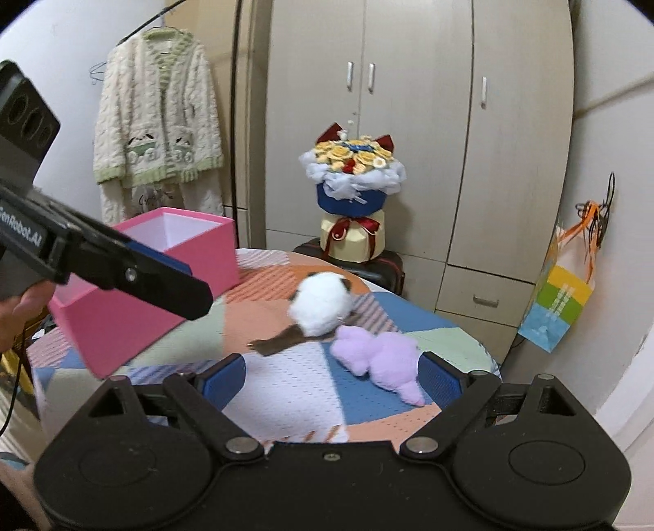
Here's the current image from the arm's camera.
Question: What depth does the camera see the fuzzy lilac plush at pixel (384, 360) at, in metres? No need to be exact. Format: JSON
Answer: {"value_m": 0.32}

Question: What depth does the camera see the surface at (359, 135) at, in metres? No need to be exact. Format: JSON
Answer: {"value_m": 0.90}

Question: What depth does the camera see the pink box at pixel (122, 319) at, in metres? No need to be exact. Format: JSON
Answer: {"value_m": 0.30}

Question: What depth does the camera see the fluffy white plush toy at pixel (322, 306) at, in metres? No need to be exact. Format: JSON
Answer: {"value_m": 0.36}

